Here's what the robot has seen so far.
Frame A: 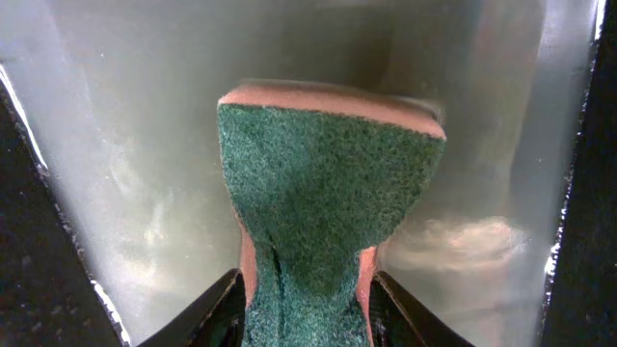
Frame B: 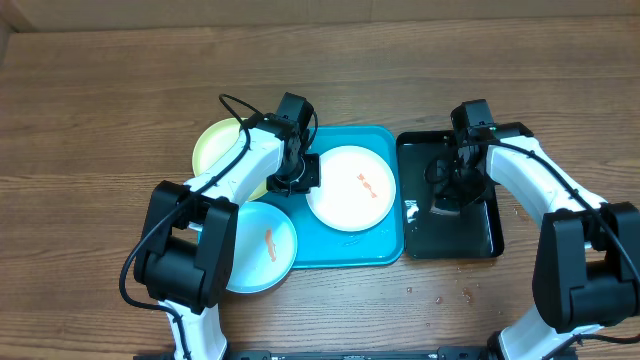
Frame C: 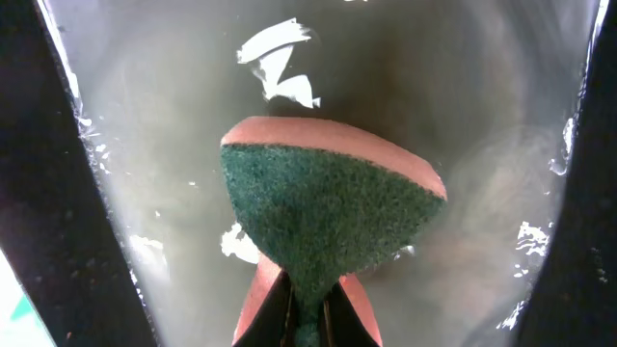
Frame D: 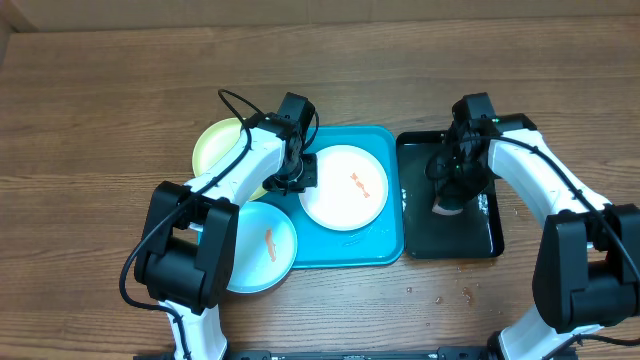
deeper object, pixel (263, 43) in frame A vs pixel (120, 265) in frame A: Pixel (120, 265) in frame A.
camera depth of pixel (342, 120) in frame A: 0.073 m.
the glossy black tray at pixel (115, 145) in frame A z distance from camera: 0.103 m.
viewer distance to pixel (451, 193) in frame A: 0.101 m.
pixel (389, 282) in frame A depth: 0.082 m.
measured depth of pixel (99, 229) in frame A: 0.117 m.
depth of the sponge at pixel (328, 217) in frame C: 0.077 m.
